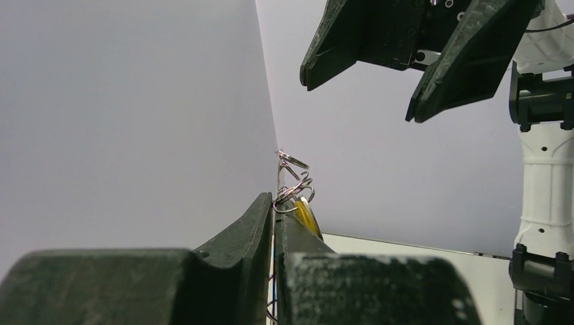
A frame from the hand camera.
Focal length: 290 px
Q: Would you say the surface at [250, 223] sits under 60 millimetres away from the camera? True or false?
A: False
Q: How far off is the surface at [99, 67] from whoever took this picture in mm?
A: 670
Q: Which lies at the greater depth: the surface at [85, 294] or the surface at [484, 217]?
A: surface at [484, 217]
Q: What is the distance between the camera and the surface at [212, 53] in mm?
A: 912
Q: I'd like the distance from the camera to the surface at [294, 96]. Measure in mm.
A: 1052
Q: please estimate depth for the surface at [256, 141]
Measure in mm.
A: 1064
